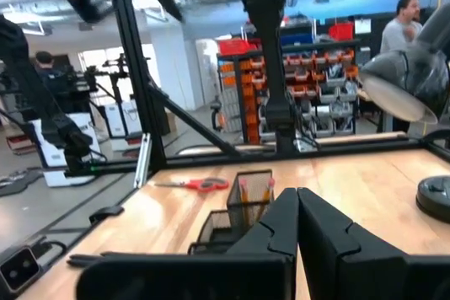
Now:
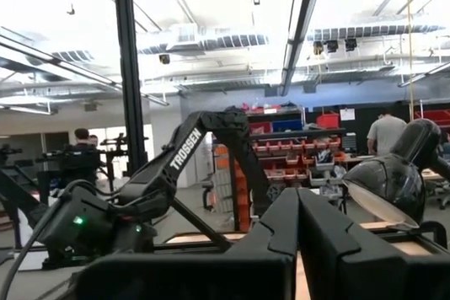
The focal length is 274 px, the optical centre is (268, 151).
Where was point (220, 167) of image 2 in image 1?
[227, 86]
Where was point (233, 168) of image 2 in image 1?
[240, 86]
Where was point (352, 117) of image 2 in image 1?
[368, 29]
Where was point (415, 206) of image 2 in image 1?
[437, 101]
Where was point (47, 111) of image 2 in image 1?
[40, 31]
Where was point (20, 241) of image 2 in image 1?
[46, 161]
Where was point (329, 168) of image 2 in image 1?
[340, 84]
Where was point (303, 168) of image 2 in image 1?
[313, 84]
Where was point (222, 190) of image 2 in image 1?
[230, 110]
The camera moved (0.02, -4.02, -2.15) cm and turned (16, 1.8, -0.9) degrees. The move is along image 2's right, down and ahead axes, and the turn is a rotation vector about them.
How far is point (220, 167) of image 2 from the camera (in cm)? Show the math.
In image 1: (227, 86)
Lens distortion: small
Corrected for the turn = (227, 86) rotated by (-16, -1.8, 0.9) degrees = (220, 163)
Parallax in y = 163 − 167 = -4 px, too small to triangulate
Depth ≈ 272.5 cm
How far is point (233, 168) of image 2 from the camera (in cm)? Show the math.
In image 1: (240, 86)
Lens distortion: small
Corrected for the turn = (240, 86) rotated by (-16, -1.8, 0.9) degrees = (232, 163)
Parallax in y = 163 − 168 = -5 px, too small to triangulate
Depth ≈ 253.8 cm
